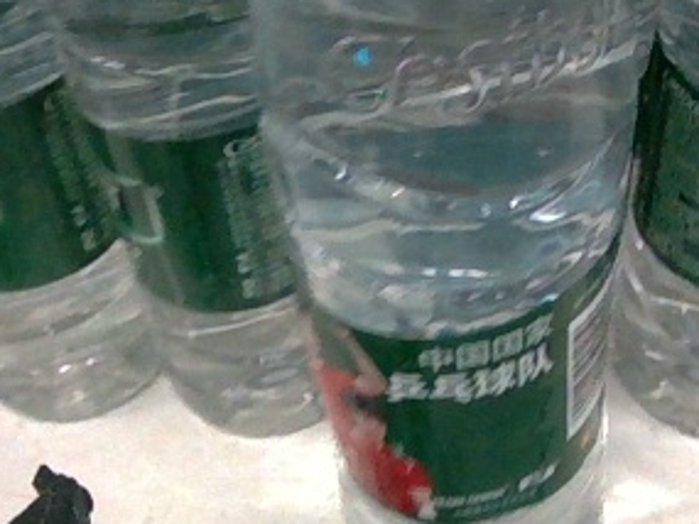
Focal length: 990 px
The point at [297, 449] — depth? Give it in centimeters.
28.7 cm from the camera.
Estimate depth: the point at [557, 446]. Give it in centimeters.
17.4 cm from the camera.
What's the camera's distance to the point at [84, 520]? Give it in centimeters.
10.2 cm.
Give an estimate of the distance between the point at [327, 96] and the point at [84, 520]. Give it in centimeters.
My estimate is 6.4 cm.
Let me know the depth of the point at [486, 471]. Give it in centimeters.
It's about 17.1 cm away.
